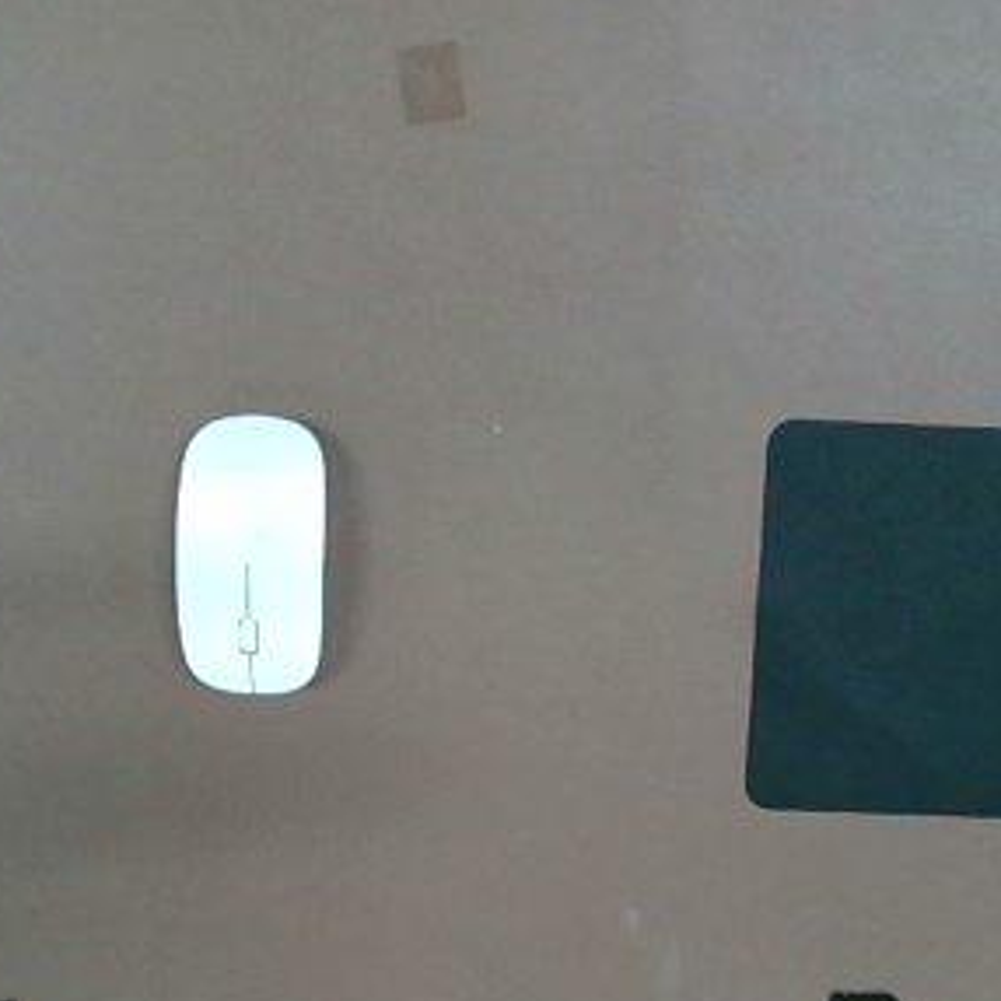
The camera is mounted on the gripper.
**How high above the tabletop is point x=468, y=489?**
approximately 0.000 metres

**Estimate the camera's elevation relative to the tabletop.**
approximately 0.541 metres

